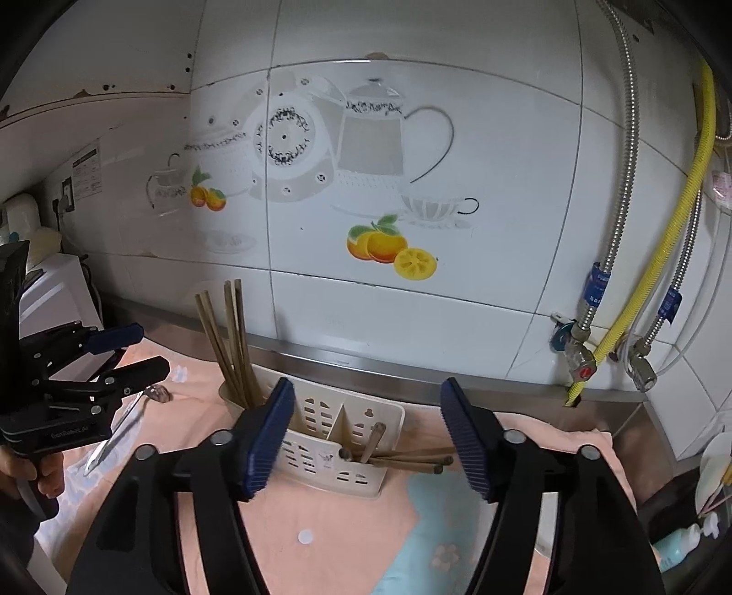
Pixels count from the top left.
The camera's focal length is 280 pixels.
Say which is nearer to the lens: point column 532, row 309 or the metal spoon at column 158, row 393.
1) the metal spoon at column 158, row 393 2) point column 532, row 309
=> 2
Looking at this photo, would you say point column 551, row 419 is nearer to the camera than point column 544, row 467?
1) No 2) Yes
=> 1
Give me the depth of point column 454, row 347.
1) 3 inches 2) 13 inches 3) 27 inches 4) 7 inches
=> 2
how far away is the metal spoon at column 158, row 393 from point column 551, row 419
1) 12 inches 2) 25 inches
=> 2
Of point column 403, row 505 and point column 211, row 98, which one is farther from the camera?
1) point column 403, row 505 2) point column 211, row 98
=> 1
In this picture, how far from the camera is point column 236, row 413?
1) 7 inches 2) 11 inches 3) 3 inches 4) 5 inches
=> 2
